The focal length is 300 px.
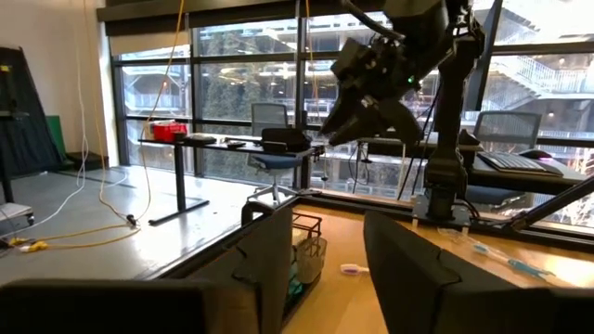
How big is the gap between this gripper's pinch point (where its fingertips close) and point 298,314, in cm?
33.1

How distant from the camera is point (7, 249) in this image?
7.232 ft

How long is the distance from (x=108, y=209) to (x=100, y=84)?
2.27 metres

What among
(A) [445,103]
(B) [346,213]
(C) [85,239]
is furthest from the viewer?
(C) [85,239]

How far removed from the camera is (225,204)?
331.5cm

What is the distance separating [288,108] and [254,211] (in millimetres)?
3059

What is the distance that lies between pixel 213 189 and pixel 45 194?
186.7 centimetres

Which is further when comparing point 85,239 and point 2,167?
point 2,167

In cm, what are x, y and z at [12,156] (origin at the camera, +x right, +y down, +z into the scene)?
(-334.4, -15.9, 346.1)

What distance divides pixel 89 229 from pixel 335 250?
2767mm

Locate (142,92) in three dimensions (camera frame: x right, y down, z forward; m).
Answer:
(-2.294, -1.132, 4.349)

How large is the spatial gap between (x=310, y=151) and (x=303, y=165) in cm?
14.2

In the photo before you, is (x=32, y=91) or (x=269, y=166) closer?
(x=269, y=166)

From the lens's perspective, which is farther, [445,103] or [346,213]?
[346,213]

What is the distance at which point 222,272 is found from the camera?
0.06 meters

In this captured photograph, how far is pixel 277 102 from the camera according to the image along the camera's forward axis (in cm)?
370.1

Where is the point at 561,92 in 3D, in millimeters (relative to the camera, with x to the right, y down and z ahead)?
(2337, -695, 2659)

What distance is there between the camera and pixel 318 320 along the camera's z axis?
38.3cm

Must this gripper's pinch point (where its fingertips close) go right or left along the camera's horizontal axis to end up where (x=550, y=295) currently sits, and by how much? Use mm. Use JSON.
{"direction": "right", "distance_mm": 20}

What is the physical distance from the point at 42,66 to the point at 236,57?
8.104 feet

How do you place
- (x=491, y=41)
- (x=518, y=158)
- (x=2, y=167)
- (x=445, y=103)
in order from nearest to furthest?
(x=445, y=103), (x=491, y=41), (x=518, y=158), (x=2, y=167)

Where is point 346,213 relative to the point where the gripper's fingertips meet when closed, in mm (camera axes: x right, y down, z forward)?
(111, 94, 666)

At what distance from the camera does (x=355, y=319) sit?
387 millimetres

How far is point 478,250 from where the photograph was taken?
0.59 meters

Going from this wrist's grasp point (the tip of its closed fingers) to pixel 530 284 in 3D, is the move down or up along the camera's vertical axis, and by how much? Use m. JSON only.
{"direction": "down", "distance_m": 0.165}

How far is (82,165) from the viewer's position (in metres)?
4.22

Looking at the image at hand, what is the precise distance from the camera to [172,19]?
12.534 ft
